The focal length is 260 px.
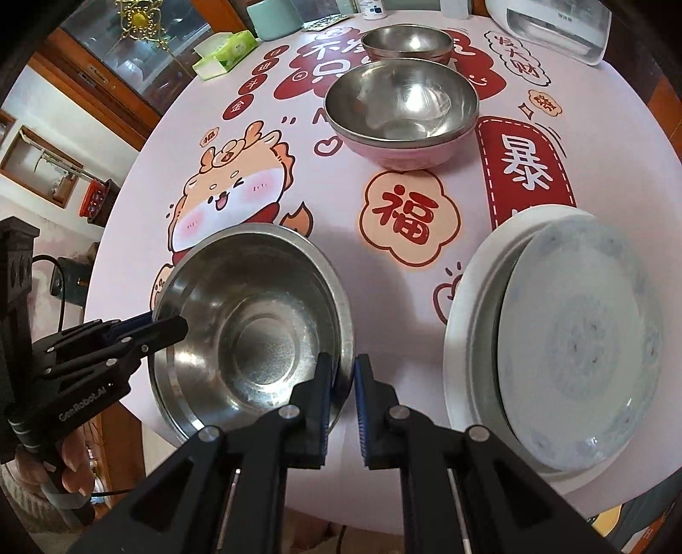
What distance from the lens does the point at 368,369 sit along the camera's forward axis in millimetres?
107

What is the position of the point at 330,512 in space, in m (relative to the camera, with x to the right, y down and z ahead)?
(-0.009, 0.180, 0.159)

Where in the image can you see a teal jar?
(273, 16)

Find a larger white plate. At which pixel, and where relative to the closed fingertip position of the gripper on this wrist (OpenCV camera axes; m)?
(469,307), offset (0.081, -0.028, 0.025)

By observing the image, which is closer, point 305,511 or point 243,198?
point 305,511

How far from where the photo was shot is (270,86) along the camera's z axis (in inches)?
11.89

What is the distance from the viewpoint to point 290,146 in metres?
0.249

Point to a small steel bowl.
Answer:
(405, 41)

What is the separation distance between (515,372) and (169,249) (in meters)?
0.365

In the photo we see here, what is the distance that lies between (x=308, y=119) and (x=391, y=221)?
6.90 inches

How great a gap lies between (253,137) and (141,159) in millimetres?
351

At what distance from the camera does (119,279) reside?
0.294 meters

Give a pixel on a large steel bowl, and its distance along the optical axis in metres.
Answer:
(255, 323), 0.181 metres

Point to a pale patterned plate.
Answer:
(579, 341)

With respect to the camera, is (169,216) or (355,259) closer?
(355,259)

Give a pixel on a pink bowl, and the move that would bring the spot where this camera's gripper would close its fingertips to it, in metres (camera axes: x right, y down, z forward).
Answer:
(400,106), offset (0.051, -0.201, 0.054)

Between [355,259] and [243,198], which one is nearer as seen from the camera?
[355,259]

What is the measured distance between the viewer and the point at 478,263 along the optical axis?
157mm

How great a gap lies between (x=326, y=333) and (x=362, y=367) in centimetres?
5.5

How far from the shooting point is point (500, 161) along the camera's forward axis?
0.186m

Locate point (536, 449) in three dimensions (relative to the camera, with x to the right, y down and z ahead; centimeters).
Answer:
(14.1, 11.3, 12.3)

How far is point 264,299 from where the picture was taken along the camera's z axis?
0.179 meters

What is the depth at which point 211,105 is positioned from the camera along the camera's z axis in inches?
13.48
